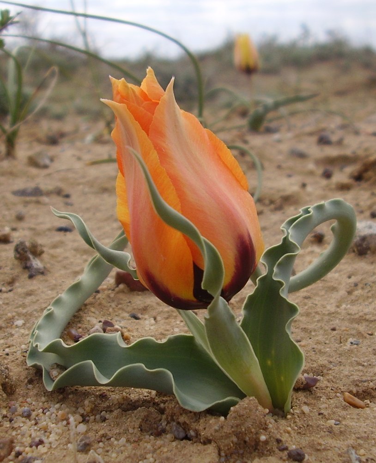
Could you estimate how much farther the spot at pixel 165,351 is from the camera than the pink-tinged petal at 208,189 in inches? 1.4
Could you estimate how much farther the spot at pixel 326,361 is from the camera than the tulip bud at 184,190 in inches? 3.1
Could you estimate how much farther the spot at pixel 358,355 is from the camera than the spot at pixel 198,394 in inches? 1.9
In this photo, does the tulip plant at 189,268 lie less than 5 inches from the point the shot was taken from? (yes/no) No
Between the tulip bud at 184,190 and the pink-tinged petal at 208,189, what's the distance in inches? 0.3
Distance from the spot at pixel 326,361 to the tulip plant at 189,268 in inches? 3.9
